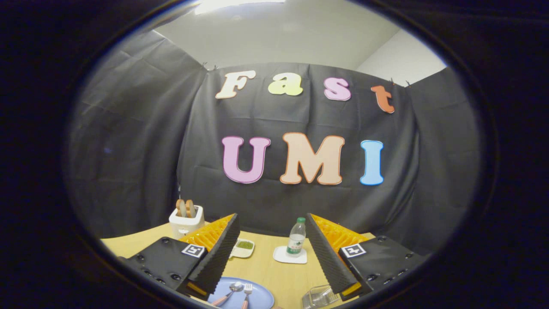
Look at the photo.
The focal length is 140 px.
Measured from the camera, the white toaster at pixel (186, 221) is 37.5 cm away.
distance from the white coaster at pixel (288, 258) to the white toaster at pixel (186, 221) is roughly 41.9 cm
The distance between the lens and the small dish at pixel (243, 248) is 45.7 cm.
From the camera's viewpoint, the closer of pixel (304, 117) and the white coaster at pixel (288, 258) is the white coaster at pixel (288, 258).
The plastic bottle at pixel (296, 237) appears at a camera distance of 43.4 cm.
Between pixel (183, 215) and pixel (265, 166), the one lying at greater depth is pixel (265, 166).
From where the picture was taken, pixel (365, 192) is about 65.6 cm away.
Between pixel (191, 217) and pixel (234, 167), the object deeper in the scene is pixel (234, 167).
